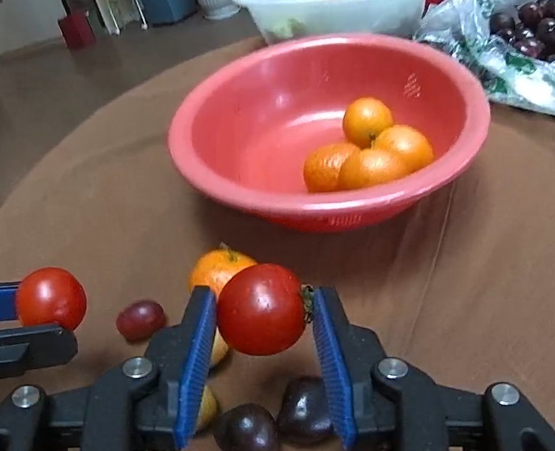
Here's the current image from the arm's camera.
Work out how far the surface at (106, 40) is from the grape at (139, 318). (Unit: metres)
2.999m
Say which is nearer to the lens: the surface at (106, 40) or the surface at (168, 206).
the surface at (168, 206)
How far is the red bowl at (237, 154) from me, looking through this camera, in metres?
0.270m
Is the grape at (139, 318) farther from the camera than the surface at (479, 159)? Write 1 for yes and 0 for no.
0
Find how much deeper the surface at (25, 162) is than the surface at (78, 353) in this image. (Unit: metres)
1.325m
